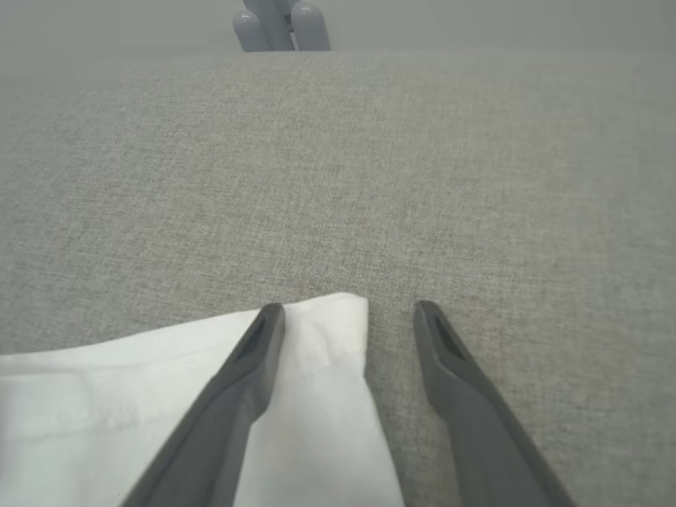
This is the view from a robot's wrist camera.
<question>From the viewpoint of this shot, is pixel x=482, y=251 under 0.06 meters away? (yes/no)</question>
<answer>no</answer>
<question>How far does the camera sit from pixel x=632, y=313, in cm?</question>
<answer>roughly 11.4 centimeters</answer>
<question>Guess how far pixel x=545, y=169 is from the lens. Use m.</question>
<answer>roughly 0.146 meters</answer>
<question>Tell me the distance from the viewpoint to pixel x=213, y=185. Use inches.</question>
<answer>roughly 6.3 inches</answer>
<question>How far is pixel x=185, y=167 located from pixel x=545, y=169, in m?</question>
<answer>roughly 0.166 meters</answer>
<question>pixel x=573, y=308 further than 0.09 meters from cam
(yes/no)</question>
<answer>yes</answer>
